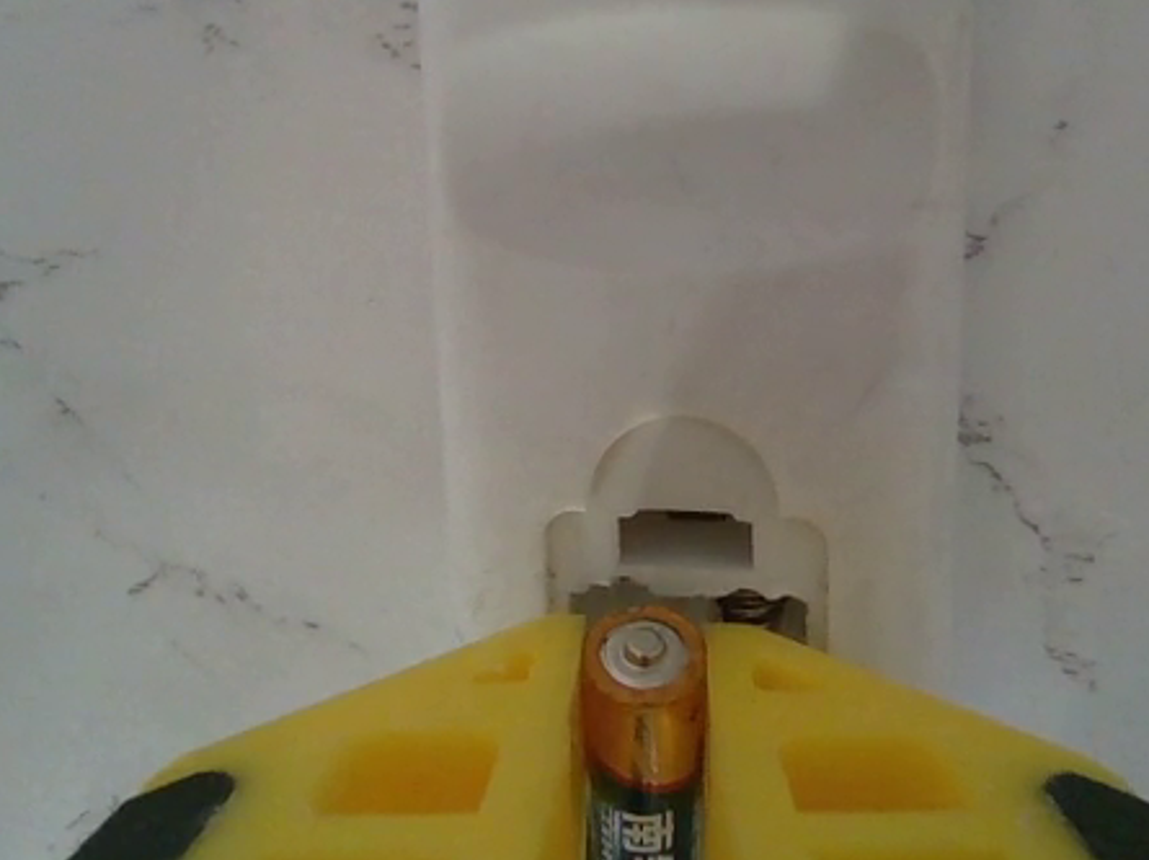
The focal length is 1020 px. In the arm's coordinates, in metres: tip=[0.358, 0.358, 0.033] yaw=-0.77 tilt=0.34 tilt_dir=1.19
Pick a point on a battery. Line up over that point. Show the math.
Battery: pixel (644, 703)
Where the gripper would land: (643, 676)
Error right in the picture: about 0.002 m
Error up in the picture: about 0.004 m
Picture right, in the arm's axes = (cos(yaw), sin(yaw)) = (cos(-0.77), sin(-0.77)) = (0.718, -0.696)
Picture up, in the arm's axes = (-sin(yaw), cos(yaw)) = (0.696, 0.718)
Move = error right * picture right + error up * picture up = 0.002 * (0.718, -0.696) + 0.004 * (0.696, 0.718) = (0.004, 0.001) m
Target = tip + move = (0.358, 0.358) + (0.004, 0.001) = (0.362, 0.359) m
Distance to move = sqrt(0.004^2 + 0.001^2) = 0.004 m
Lined up before moving (within 0.02 m)? 0.004 < 0.02, so yes
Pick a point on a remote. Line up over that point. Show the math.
Remote: pixel (690, 176)
Where the gripper would land: (643, 676)
Error right in the picture: about 0.004 m
Error up in the picture: about 0.044 m
Picture right, in the arm's axes = (cos(yaw), sin(yaw)) = (cos(-0.77), sin(-0.77)) = (0.718, -0.696)
Picture up, in the arm's axes = (-sin(yaw), cos(yaw)) = (0.696, 0.718)
Move = error right * picture right + error up * picture up = 0.004 * (0.718, -0.696) + 0.044 * (0.696, 0.718) = (0.033, 0.029) m
Target = tip + move = (0.358, 0.358) + (0.033, 0.029) = (0.391, 0.387) m
Distance to move = sqrt(0.033^2 + 0.029^2) = 0.044 m
Lined up before moving (within 0.02 m)? 0.044 >= 0.02, so no
